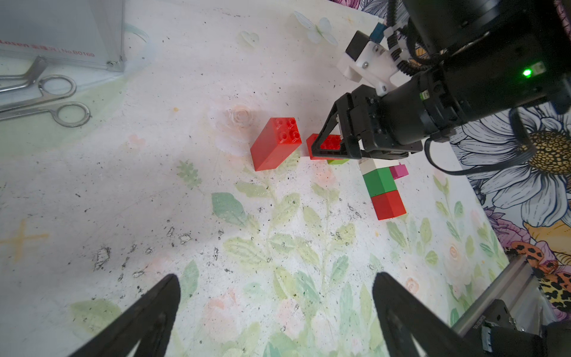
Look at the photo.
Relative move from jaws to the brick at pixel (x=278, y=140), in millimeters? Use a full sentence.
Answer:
Measured from the fingertips in the gripper frame, the brick at pixel (x=278, y=140) lies 1 millimeter to the left, 20 millimeters up and 144 millimeters forward.
